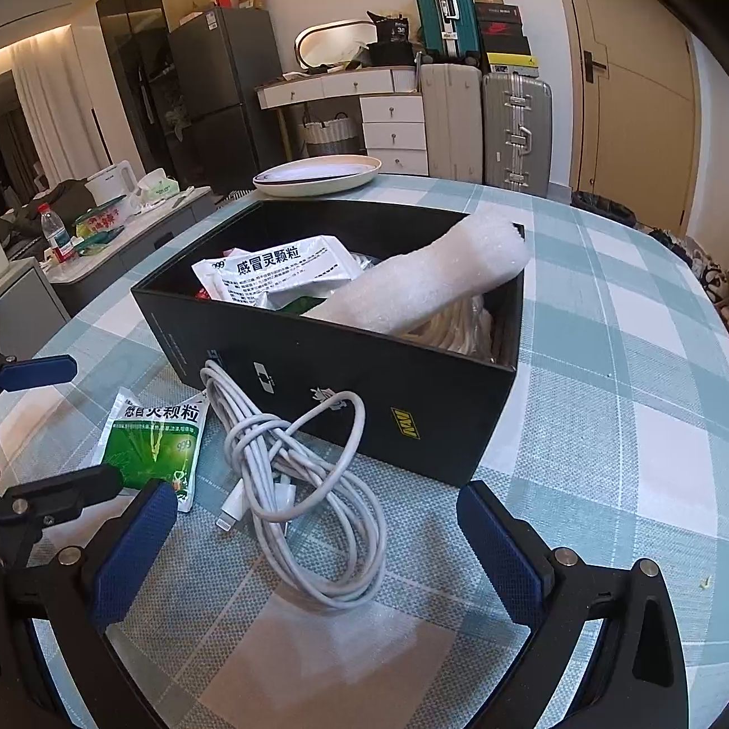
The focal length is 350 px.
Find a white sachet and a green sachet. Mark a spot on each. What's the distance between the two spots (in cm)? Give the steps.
White sachet: pixel (277, 269), depth ≈ 17.8 cm
Green sachet: pixel (154, 438), depth ≈ 16.7 cm
Offset across the image ≈ 11.1 cm
Depth offset = 17.8 − 16.7 = 1.1 cm
Total distance = √(offset across the image² + depth offset²) = √(11.1² + 1.1²) = 11.2 cm
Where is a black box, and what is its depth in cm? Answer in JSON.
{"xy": [377, 374], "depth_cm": 11.3}
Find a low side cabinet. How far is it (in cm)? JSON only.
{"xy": [143, 245], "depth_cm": 82.7}
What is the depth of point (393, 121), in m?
1.37
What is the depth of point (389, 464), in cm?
15.2
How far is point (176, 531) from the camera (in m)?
0.14
